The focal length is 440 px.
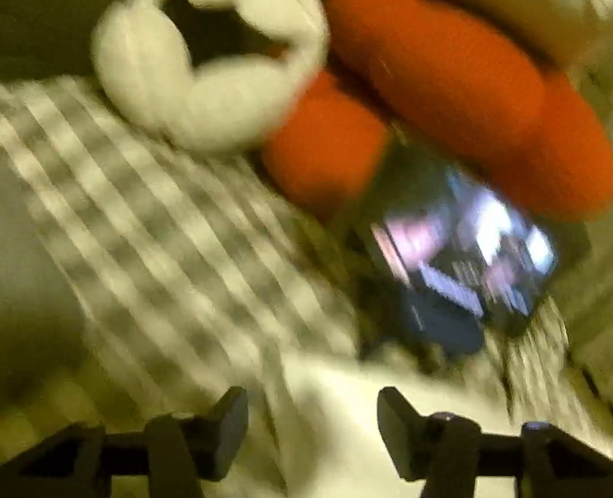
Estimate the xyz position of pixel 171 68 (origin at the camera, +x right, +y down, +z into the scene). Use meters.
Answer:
(-0.092, -0.126, 0.274)

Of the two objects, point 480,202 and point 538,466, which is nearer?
point 538,466

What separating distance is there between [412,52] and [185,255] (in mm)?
214

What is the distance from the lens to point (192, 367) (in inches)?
7.96

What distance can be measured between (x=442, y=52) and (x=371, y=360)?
224 millimetres

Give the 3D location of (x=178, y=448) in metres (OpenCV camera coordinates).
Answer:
(-0.026, 0.040, 0.080)

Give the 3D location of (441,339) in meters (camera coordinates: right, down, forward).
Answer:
(0.081, 0.053, 0.248)

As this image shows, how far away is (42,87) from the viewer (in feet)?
0.848

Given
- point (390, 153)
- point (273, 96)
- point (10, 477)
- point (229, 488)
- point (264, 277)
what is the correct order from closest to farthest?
point (10, 477)
point (229, 488)
point (390, 153)
point (264, 277)
point (273, 96)

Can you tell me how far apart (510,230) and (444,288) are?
60 mm

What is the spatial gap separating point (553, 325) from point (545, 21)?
18.84 inches

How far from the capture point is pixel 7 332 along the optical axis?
0.132 meters

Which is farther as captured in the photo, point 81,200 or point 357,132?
point 357,132

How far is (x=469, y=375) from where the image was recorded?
323 millimetres

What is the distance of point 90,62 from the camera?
30.6 cm

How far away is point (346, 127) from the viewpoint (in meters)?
0.331

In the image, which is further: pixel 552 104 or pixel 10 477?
pixel 552 104

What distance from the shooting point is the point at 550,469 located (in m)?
0.068

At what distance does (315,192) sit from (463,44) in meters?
0.161

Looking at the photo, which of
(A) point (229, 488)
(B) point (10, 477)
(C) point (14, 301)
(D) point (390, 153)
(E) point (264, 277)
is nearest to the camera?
(B) point (10, 477)

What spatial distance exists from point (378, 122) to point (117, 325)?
25.0 cm

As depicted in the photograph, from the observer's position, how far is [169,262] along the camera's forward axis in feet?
0.777

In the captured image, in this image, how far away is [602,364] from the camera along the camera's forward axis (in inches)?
65.75
